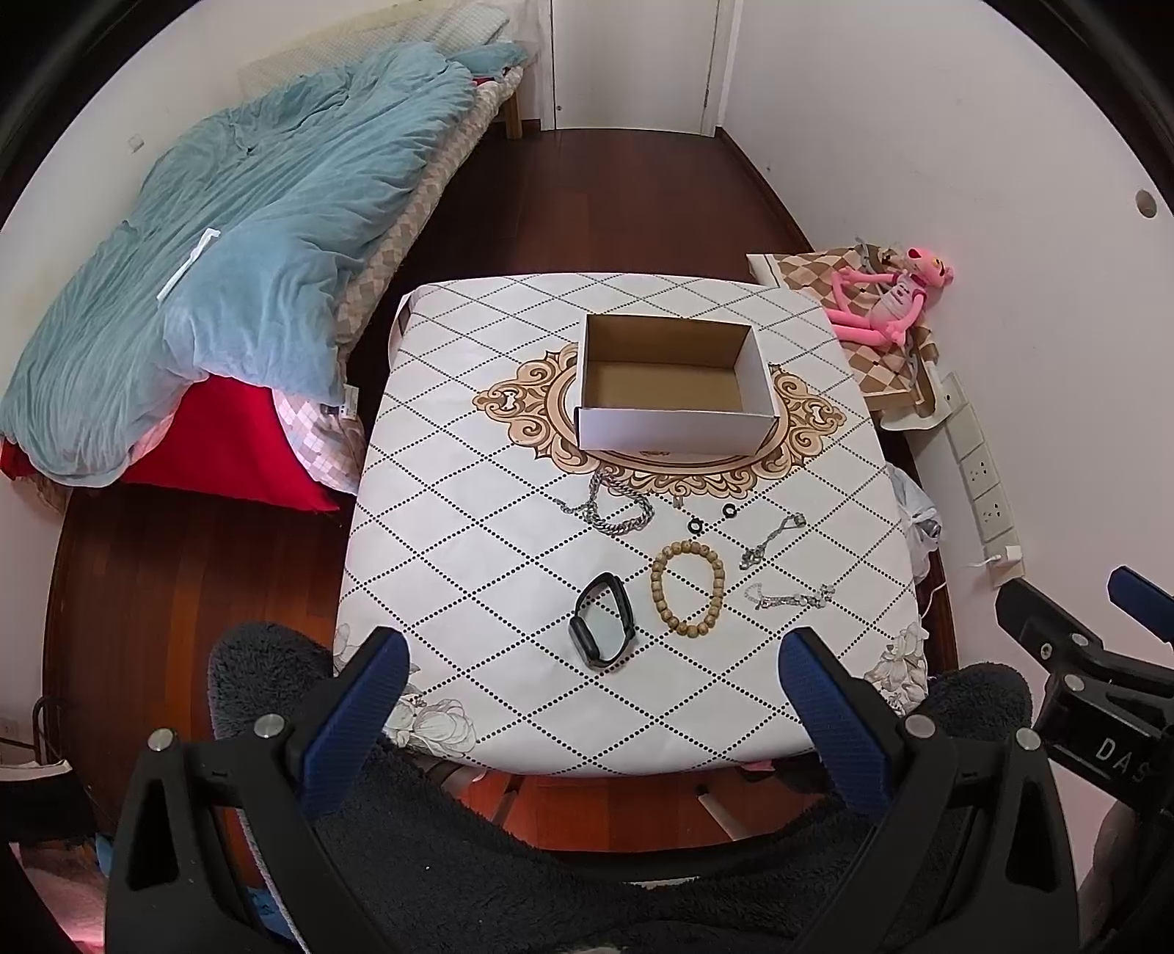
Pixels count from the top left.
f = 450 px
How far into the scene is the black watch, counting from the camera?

About 0.38 m from the camera.

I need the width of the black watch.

0.06 m, roughly.

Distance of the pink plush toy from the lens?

Roughly 0.70 m.

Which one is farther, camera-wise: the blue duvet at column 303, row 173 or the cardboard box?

It would be the blue duvet.

